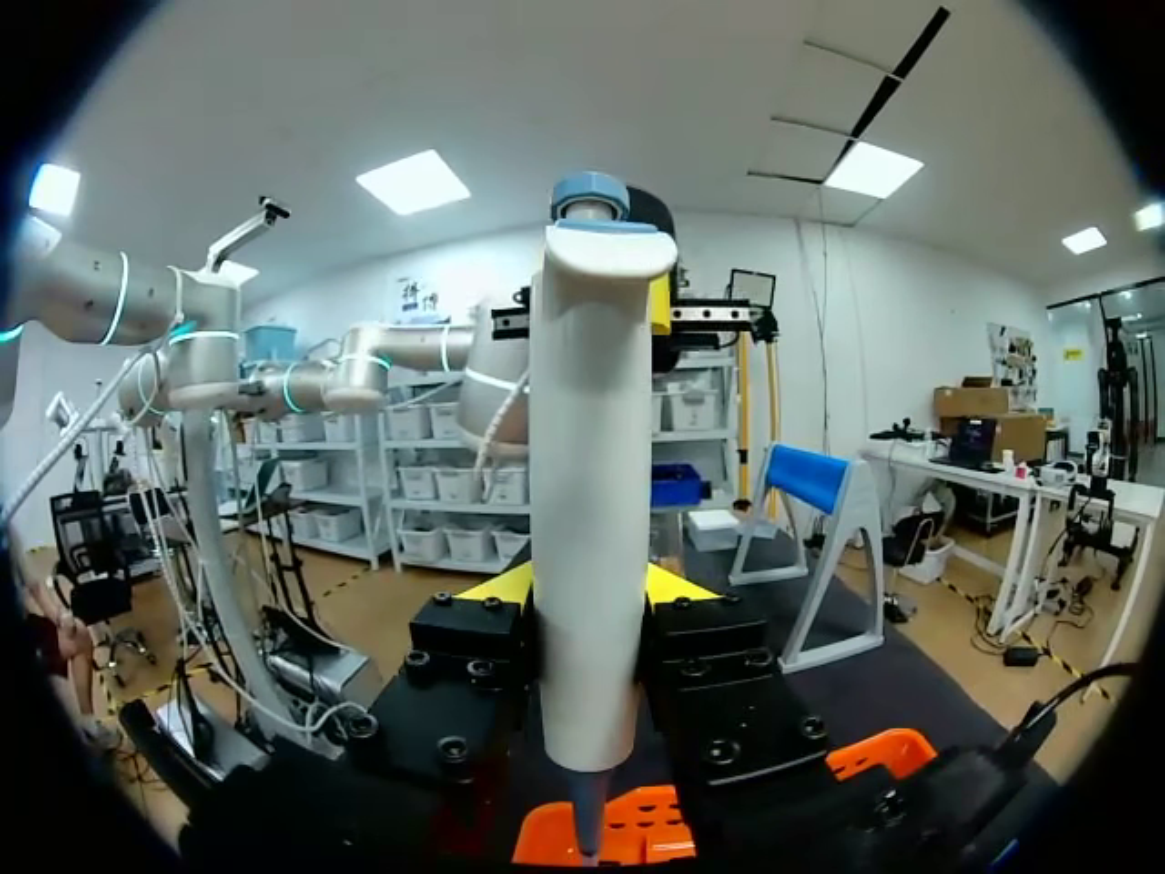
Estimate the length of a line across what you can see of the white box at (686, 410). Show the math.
Real size ≈ 28.0 cm
Edge pixels: (668, 410), (716, 410)
Apparent size = 716 − 668 = 48 px
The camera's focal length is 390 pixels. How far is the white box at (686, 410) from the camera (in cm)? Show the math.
Depth = focal length × real size ÷ apparent size = 390 × 28.0 ÷ 48 = 227.5 cm
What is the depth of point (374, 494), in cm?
271.8
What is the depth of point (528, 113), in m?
1.478
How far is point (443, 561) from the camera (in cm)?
239.2
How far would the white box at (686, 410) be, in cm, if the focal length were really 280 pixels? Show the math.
Depth = focal length × real size ÷ apparent size = 280 × 28.0 ÷ 48 = 163.3 cm
